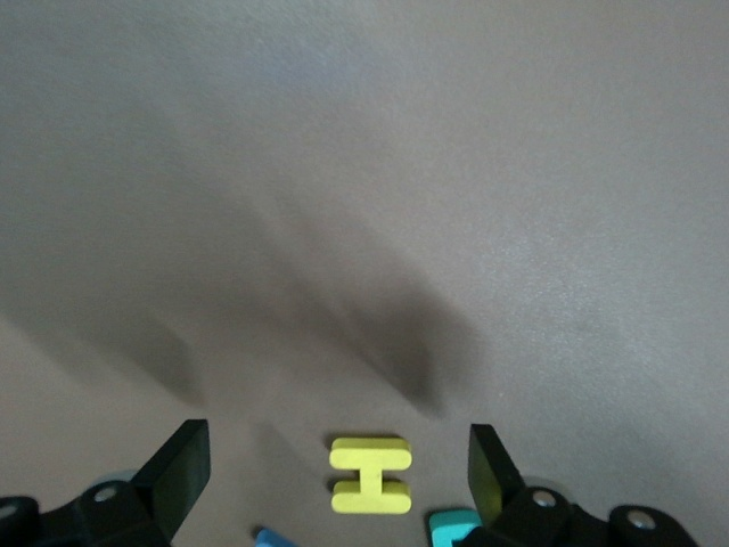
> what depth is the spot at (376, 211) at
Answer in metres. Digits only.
0.155
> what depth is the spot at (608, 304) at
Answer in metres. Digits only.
0.160
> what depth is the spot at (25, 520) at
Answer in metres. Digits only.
0.095
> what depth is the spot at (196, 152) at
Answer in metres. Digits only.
0.152
